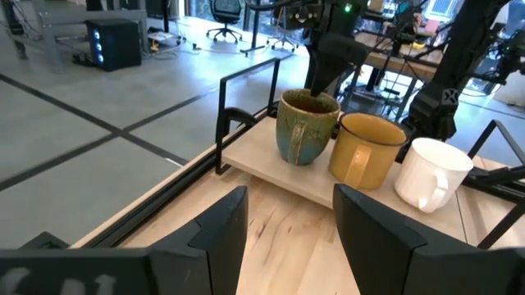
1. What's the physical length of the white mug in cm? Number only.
11.4
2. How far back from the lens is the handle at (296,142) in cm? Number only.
42.8
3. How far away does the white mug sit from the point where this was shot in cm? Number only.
36.8
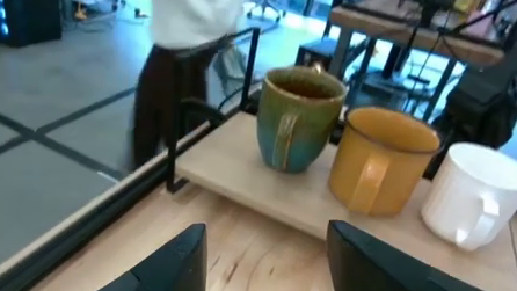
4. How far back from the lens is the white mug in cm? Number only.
36.3
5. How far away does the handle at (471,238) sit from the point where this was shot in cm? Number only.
37.2
